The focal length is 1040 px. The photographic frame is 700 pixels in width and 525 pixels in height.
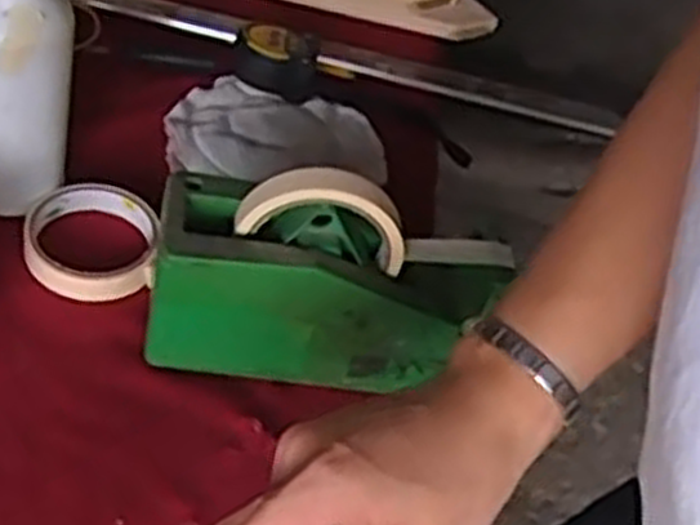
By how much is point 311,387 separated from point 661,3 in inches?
84.43

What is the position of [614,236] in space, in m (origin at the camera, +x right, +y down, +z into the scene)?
(0.103, -0.011, 0.434)

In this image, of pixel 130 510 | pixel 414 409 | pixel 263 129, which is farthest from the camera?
pixel 263 129

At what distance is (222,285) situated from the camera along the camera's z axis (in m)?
0.557

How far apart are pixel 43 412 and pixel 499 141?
1.601m

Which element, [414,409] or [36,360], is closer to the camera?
[414,409]

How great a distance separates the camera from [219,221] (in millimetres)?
586

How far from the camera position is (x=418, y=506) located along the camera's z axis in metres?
0.389

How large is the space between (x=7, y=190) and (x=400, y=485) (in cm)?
36.5

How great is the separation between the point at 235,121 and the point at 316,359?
248 mm

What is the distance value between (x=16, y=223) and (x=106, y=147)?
0.353ft

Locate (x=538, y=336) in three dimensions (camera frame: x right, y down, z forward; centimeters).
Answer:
(7.2, 2.9, 42.9)

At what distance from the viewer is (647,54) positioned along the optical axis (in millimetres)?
2513

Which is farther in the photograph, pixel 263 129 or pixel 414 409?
pixel 263 129

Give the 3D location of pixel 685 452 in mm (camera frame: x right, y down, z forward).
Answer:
(101, 58, 343)

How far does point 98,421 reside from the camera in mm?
569

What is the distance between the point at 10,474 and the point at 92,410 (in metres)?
0.060

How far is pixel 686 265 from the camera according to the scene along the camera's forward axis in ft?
1.091

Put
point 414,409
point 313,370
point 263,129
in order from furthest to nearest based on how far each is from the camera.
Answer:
point 263,129 → point 313,370 → point 414,409

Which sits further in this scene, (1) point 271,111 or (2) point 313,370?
(1) point 271,111

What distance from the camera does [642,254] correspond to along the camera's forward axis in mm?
432

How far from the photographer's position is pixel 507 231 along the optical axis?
2087mm

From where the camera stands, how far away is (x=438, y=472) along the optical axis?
402 mm
